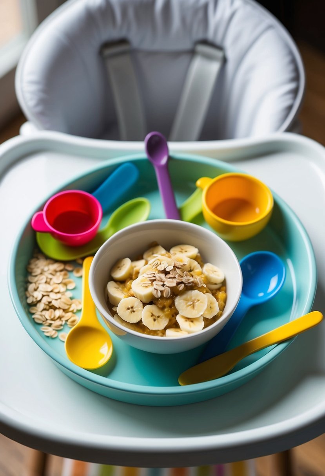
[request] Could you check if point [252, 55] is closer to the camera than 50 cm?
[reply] nope
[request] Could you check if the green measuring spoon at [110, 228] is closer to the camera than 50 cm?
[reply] nope
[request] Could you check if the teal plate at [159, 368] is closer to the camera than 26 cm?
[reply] nope
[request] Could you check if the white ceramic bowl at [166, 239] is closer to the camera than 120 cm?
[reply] yep
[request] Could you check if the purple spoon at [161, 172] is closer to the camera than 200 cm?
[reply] yep
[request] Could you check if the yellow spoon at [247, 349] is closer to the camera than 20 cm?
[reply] nope
